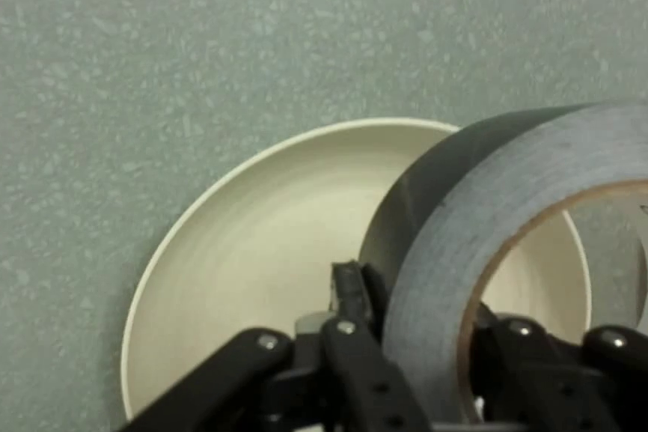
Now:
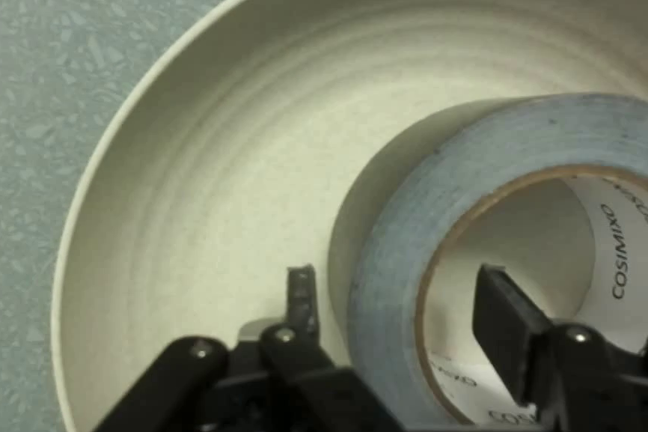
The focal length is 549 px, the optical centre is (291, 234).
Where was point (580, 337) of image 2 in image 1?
on the gripper
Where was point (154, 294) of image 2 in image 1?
[186, 292]
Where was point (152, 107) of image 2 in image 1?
[232, 184]
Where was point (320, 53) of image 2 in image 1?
[334, 165]
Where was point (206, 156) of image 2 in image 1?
[245, 211]
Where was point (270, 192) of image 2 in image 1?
[278, 240]
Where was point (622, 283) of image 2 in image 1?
moved
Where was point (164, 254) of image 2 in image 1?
[199, 267]
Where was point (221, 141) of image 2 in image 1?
[257, 203]
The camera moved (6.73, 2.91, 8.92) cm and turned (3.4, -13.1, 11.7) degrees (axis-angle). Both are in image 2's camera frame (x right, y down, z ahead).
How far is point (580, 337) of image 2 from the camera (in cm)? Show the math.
In image 1: it moves with the camera, so can't triangulate
Estimated depth ≈ 12.2 cm
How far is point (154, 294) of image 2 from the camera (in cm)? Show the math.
In image 1: (186, 292)
Lens distortion: small
Without the rotation = (186, 292) rotated by (-3.4, 13.1, -11.7) degrees = (329, 331)
Disparity in x = 329 − 154 = 175 px
Pixels from centre = 329 − 291 = 38 px
Depth = (focal length × move right − pixels from centre × move ahead) / disparity = (549 × 6.73 − 38 × 8.92) / 175 = (3694.77 − 338.96) / 175 = 3355.81 / 175 = 19.2 cm
